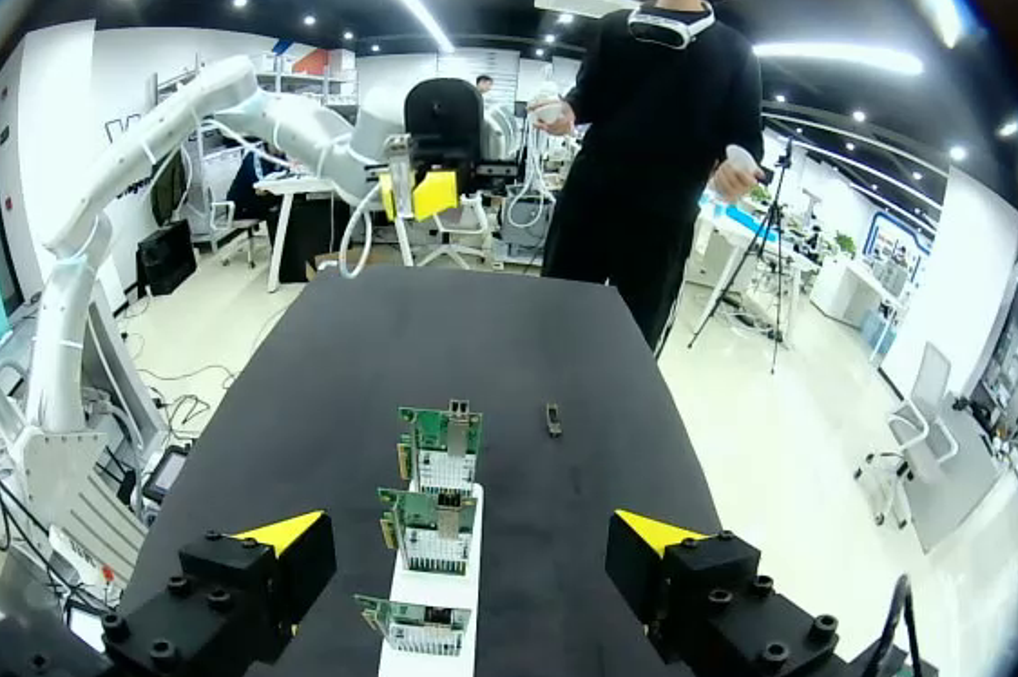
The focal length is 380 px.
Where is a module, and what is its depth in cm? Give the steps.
Location: (439, 449)
Endpoints: (399, 446), (480, 446)
Size in pixels = 480 - 399 = 81 px
Real size ~ 6.9 cm
Depth = focal length * real size / size in pixels = 380 * 6.9 / 81 = 32.4 cm
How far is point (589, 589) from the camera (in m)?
0.322
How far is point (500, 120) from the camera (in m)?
0.362
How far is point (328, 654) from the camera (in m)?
0.255
